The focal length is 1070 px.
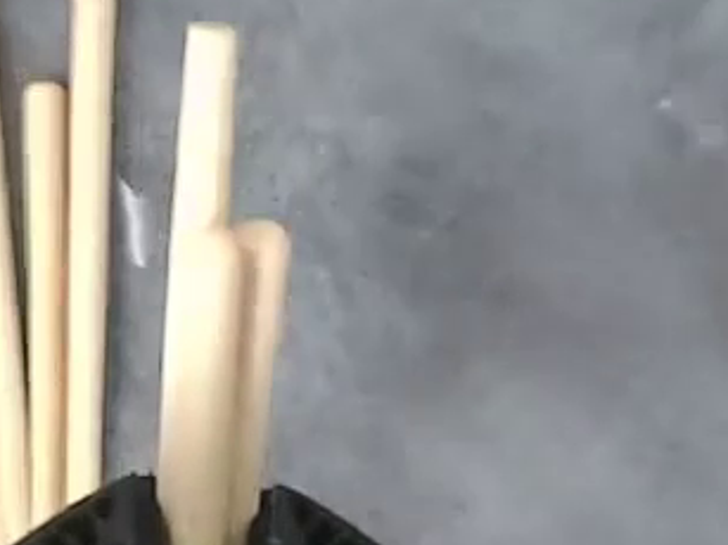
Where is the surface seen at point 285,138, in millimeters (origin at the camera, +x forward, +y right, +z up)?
(159, -12, 20)

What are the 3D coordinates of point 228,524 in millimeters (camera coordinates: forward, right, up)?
(125, -16, -30)

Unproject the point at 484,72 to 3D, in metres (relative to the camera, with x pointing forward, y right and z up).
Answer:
(0.157, 0.017, 0.028)

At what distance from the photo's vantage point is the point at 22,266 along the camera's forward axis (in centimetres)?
16.1

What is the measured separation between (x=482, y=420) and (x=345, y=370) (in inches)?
0.96

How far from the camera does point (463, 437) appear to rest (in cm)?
17.7

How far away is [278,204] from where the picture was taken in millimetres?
162

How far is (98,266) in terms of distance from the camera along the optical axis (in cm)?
15.8

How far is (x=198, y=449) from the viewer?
0.119m

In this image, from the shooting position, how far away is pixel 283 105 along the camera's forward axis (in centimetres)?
15.7

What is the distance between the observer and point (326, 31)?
0.154 m

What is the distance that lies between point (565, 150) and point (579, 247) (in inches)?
0.61

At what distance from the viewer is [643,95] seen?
0.160m

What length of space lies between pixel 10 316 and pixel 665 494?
0.366 feet

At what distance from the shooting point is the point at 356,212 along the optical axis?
0.163 meters

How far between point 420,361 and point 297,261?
1.03 inches

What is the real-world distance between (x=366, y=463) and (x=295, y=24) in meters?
0.072
